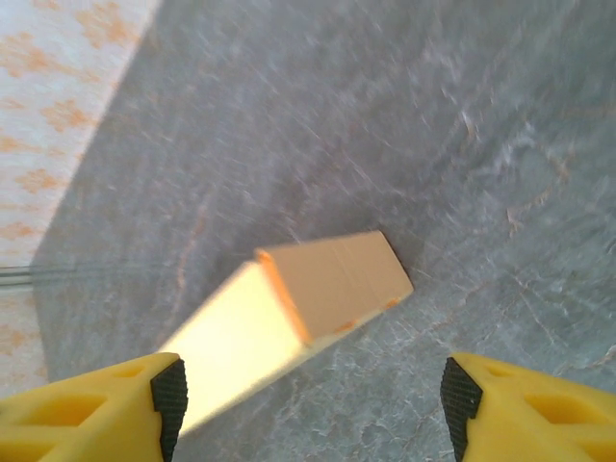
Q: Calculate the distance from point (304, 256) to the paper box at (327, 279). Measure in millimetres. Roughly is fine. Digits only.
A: 15
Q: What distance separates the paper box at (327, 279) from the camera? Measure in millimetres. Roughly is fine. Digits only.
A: 168
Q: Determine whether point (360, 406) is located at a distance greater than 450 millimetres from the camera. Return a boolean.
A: false
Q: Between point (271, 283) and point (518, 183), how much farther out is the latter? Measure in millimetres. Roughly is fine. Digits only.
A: 35
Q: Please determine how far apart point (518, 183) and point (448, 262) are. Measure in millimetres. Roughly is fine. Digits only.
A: 54
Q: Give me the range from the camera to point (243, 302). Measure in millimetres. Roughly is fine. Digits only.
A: 160
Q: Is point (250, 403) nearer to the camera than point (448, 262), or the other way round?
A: point (448, 262)
